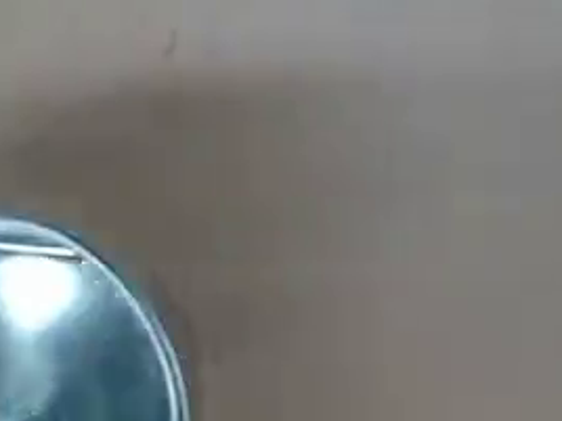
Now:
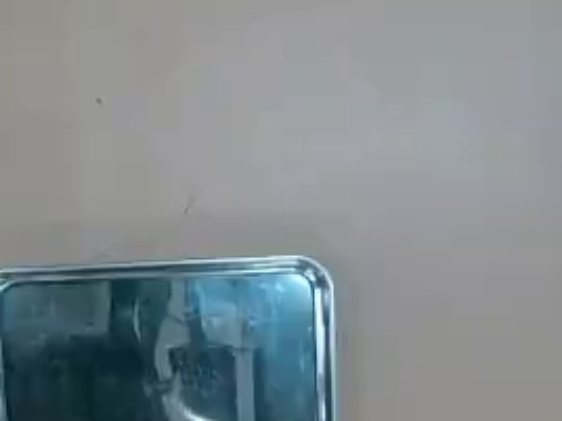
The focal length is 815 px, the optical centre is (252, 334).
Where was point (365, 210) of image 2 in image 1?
[458, 26]
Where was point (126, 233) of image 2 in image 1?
[77, 99]
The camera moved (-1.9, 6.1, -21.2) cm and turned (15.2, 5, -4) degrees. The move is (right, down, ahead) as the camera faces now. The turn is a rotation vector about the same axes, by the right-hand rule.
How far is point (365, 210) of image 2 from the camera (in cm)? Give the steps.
In image 1: (458, 26)
Lens distortion: small
With the camera's turn undone = (458, 26) rotated by (-15.2, -5, 4) degrees = (386, 270)
Shift in y = 270 - 210 = 60 px
Pixels from centre = 270 - 334 = -64 px
Depth = (focal length * move down - pixels from centre * move ahead) / shift = (815 * 6.1 - (-64) * (-21.2)) / 60 = (4971.5 - 1356.8) / 60 = 3614.7 / 60 = 60.2 cm
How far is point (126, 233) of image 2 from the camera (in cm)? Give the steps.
In image 1: (77, 99)
Lens distortion: small
With the camera's turn undone = (77, 99) rotated by (-15.2, -5, 4) degrees = (19, 305)
Shift in x = 19 - 126 = -107 px
Pixels from centre = 19 - 252 = -233 px
Depth = (focal length * move right - pixels from centre * move ahead) / shift = (815 * (-1.9) - (-233) * (-21.2)) / (-107) = (-1548.5 - 4939.6) / (-107) = -6488.1 / (-107) = 60.6 cm
